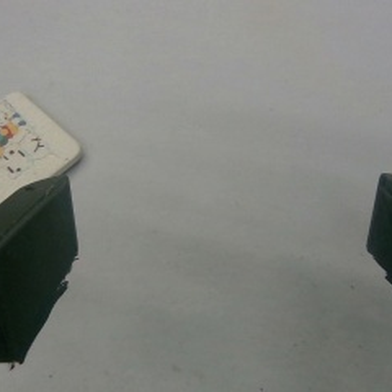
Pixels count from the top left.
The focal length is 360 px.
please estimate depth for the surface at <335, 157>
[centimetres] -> 15 cm
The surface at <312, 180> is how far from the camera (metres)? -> 0.15 m
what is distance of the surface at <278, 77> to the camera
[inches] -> 7 in
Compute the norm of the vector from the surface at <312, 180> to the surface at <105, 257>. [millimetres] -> 88 mm
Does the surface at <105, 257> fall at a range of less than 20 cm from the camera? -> Yes
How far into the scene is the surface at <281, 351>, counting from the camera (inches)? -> 5 in
